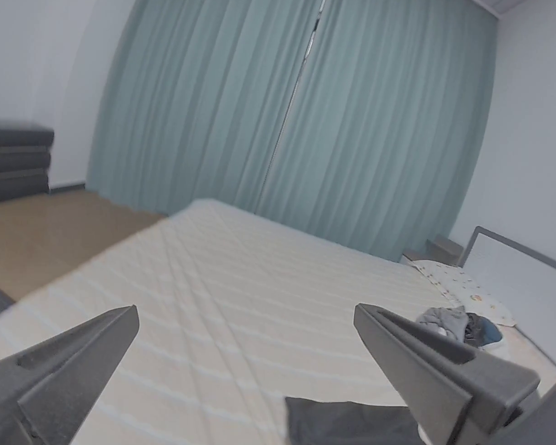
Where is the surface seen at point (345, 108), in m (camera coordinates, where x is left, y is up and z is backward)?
(-0.515, 0.825, -1.603)

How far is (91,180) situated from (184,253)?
71.02 inches

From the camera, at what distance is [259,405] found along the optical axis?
1.237 ft

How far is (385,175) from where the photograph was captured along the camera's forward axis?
1744 mm

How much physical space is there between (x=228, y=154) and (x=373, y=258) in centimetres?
126.9

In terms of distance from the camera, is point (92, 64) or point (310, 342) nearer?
point (310, 342)

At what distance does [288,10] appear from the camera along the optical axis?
1.387 meters

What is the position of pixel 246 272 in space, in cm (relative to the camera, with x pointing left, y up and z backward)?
(10.8, -17.7, -82.1)

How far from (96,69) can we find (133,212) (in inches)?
51.14

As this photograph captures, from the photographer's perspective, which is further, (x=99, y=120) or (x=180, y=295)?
(x=99, y=120)

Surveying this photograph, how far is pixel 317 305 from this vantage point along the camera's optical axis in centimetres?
78.2

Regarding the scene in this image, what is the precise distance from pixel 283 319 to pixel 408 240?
1.699 metres

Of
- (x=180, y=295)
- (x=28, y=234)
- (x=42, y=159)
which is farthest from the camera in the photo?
(x=42, y=159)

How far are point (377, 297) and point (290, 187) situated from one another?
3.399 feet

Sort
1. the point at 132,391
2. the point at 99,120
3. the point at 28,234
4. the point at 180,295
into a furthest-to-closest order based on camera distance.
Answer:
the point at 99,120 → the point at 28,234 → the point at 180,295 → the point at 132,391

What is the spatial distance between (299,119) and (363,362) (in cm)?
153.7

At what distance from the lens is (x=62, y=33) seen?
0.945 m

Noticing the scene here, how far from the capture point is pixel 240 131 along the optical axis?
1.658m

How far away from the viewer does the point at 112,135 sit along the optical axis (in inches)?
65.67

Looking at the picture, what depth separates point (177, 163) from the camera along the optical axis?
173.5 centimetres

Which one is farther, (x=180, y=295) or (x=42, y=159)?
(x=42, y=159)

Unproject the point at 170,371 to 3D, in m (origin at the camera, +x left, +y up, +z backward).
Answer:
(0.184, -0.276, -0.367)

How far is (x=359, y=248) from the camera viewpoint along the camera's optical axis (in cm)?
189.8
